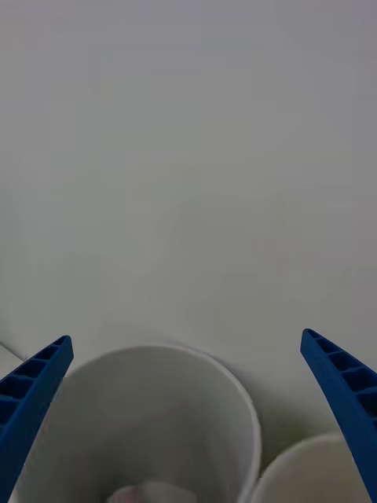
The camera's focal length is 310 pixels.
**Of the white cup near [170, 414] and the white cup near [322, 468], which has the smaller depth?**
the white cup near [322, 468]

